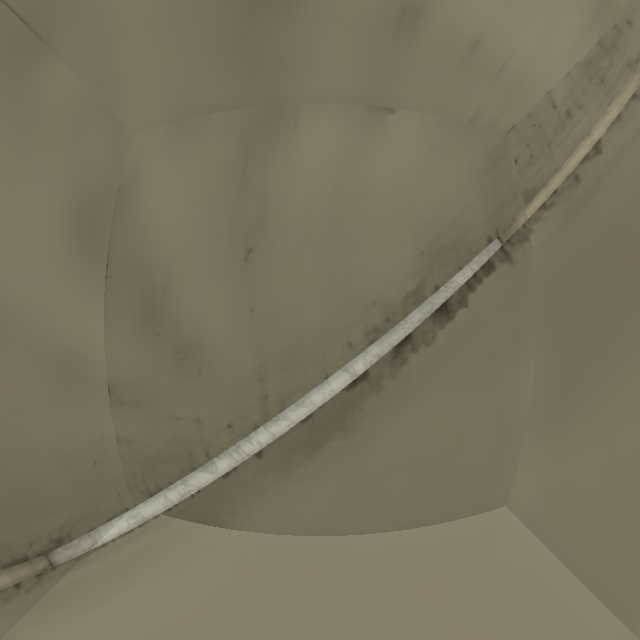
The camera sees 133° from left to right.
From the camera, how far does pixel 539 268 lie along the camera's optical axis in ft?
0.458

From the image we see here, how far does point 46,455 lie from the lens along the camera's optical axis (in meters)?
0.107

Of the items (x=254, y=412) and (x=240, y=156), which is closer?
(x=240, y=156)

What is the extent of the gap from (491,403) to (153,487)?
3.419 ft

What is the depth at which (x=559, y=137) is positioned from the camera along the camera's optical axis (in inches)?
15.01

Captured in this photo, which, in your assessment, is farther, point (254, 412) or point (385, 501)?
point (254, 412)

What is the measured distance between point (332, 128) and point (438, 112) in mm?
74

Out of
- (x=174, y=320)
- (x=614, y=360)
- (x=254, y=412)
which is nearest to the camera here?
(x=614, y=360)

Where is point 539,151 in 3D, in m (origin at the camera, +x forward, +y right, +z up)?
(0.354, 0.443, 0.340)

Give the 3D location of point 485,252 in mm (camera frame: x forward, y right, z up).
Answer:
(2378, 1672, 682)

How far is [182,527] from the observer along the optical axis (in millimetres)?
204

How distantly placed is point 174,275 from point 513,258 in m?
0.432

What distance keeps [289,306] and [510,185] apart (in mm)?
550

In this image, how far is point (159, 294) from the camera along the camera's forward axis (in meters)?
0.097

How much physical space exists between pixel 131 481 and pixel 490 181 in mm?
778

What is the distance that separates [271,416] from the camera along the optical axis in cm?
118.4

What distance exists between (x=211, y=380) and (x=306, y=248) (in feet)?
0.491

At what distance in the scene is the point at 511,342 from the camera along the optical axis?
3.40 inches

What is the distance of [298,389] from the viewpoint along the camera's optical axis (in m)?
0.880

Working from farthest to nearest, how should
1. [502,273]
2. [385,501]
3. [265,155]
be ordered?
[502,273] > [265,155] > [385,501]

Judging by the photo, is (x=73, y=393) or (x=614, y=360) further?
(x=73, y=393)

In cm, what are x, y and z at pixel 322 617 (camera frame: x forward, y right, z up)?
(2.6, 0.0, -4.8)

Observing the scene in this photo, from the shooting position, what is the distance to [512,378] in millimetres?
63
